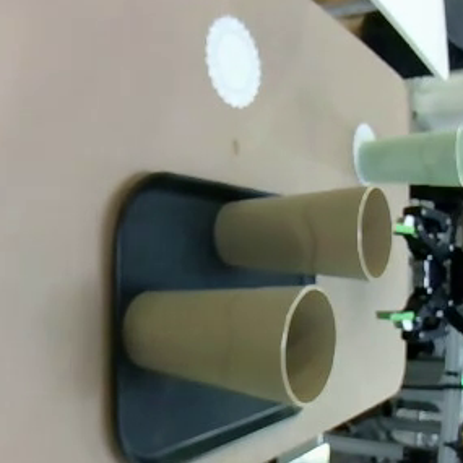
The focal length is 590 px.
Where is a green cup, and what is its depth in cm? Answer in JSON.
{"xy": [413, 156], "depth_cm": 81.4}
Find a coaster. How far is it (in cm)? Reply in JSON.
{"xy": [364, 147], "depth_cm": 86.7}
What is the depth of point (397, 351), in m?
1.041
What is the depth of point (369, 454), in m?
2.472
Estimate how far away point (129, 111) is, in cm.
47.0
